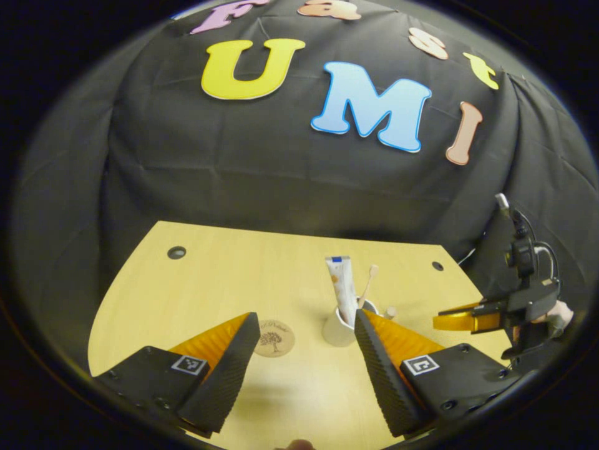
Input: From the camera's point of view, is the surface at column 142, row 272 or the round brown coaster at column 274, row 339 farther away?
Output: I'd go with the surface at column 142, row 272.
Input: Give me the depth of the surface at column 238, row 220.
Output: I'd say 71.4cm.
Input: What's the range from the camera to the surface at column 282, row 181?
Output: 63.9cm or so.
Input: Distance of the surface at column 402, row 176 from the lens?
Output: Close to 57.7cm.
